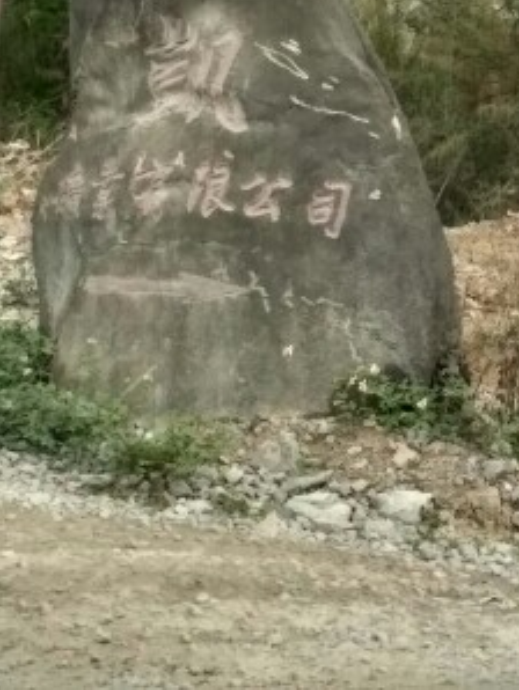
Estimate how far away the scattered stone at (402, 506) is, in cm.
748.8
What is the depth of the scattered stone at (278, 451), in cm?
778.9
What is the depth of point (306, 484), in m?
7.609
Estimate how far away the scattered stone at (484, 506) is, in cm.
760.9
